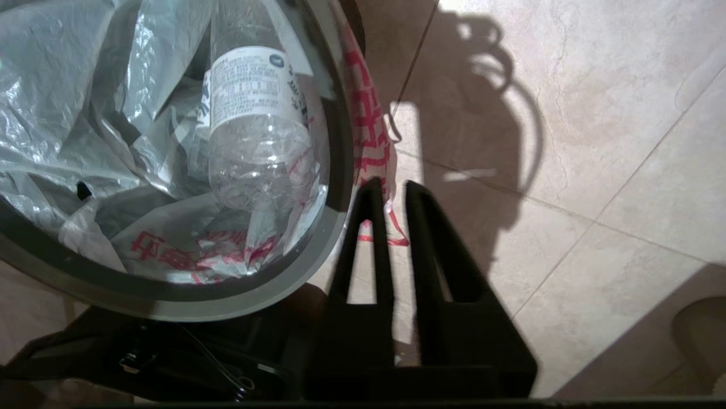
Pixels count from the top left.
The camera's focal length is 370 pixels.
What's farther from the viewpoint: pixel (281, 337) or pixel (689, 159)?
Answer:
Pixel (281, 337).
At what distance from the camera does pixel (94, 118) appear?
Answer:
26.2 cm.
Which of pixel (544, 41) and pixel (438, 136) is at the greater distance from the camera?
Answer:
Pixel (438, 136).
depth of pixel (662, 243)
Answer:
49.5 cm.
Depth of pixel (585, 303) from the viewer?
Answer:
56.9 cm.
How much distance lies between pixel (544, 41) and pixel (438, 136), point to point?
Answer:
15.0 cm.
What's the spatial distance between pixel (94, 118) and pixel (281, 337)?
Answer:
38.5 cm.
